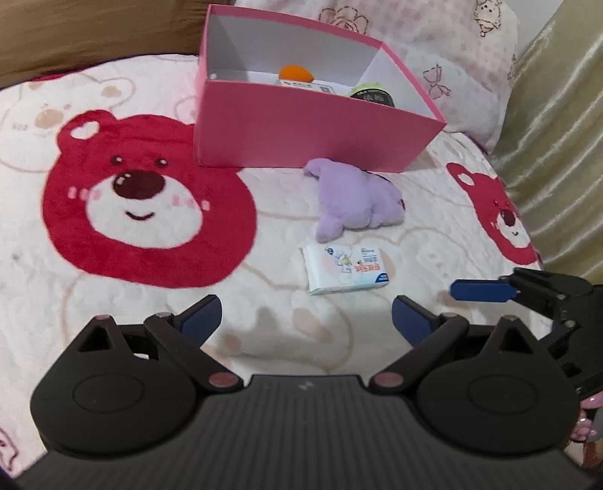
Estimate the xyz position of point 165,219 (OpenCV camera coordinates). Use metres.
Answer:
(-0.123, -0.011, 0.228)

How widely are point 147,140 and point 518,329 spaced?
33.7 centimetres

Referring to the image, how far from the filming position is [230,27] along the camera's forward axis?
30.3 centimetres

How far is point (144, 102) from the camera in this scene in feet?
0.937

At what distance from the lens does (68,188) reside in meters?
0.201

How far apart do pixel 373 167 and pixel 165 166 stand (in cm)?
25.6

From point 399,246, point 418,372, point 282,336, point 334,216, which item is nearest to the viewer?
point 418,372

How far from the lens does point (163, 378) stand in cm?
5.6

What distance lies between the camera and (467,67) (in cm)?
43.5

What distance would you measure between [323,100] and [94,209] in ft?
0.761

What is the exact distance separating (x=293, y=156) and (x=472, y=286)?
221 millimetres

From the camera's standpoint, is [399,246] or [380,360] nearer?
[380,360]

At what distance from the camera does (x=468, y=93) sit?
1.509 feet

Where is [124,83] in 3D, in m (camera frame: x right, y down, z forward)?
(-0.248, -0.206, 0.289)

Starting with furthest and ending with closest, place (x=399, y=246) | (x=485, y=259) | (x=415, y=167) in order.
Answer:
(x=415, y=167) → (x=485, y=259) → (x=399, y=246)

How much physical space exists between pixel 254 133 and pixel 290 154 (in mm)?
54

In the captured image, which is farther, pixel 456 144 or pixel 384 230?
pixel 456 144

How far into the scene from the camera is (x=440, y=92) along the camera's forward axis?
458 mm

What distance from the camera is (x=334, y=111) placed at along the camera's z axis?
0.249m

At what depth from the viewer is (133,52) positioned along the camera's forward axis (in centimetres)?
30.5

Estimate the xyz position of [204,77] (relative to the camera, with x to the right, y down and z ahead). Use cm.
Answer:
(-7.8, -12.1, 18.7)

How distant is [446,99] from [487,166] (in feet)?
0.559

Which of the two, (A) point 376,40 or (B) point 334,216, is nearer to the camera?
(B) point 334,216
